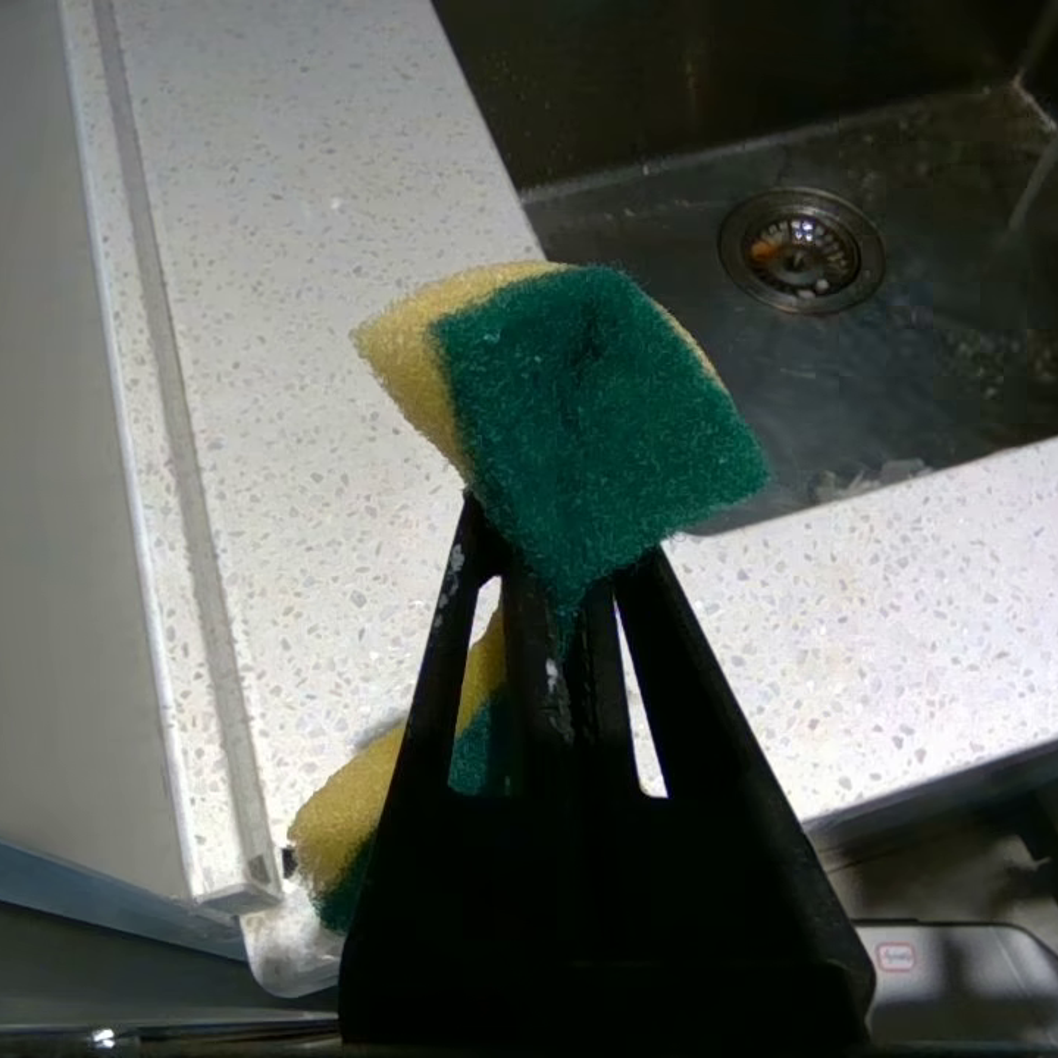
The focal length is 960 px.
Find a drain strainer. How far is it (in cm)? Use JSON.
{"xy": [798, 244], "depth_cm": 67.0}
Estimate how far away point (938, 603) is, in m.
0.314
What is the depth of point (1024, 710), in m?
0.299
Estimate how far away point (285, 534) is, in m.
0.328
